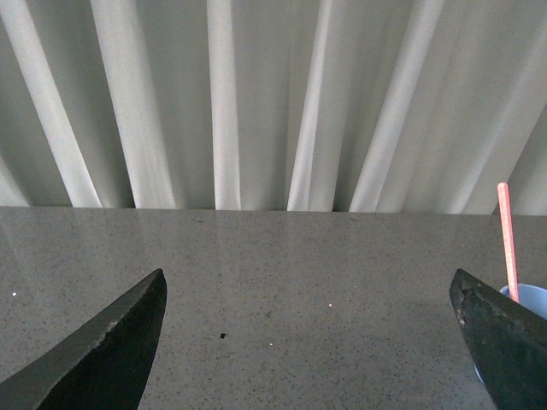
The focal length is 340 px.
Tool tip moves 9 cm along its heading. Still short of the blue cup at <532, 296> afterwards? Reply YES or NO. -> YES
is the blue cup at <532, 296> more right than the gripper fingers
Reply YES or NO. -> YES
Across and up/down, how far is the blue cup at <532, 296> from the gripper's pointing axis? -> right 23.9 cm, then down 16.3 cm
